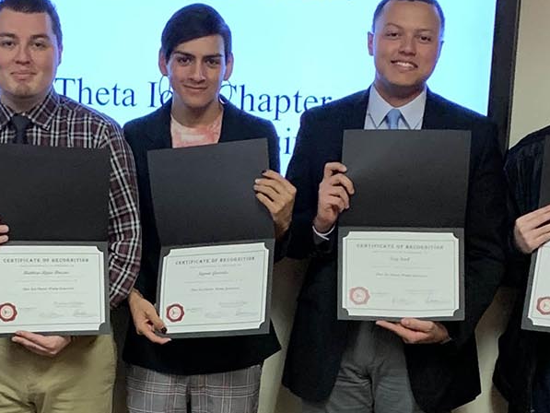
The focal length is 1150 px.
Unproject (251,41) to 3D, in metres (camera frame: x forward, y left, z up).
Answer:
(2.98, 0.06, 0.43)

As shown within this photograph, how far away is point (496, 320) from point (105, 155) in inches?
45.8

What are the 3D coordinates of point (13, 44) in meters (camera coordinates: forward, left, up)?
(2.58, 0.60, 0.37)

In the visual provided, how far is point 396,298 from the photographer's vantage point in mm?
2678

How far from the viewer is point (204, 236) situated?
265 centimetres

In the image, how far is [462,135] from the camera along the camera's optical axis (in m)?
2.65

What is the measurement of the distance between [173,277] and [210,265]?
9cm

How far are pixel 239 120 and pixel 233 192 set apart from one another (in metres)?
0.21

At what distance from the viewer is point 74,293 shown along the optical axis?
259cm

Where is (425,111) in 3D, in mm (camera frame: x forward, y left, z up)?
(2775, -352, 225)

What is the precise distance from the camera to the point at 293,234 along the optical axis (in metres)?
2.76

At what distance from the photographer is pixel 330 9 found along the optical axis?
9.76 ft

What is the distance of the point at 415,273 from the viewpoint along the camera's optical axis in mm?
2680

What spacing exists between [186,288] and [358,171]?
48 centimetres

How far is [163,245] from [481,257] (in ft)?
2.46

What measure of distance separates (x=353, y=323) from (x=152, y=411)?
53 centimetres

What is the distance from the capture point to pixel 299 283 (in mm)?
3065

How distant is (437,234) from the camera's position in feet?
8.84
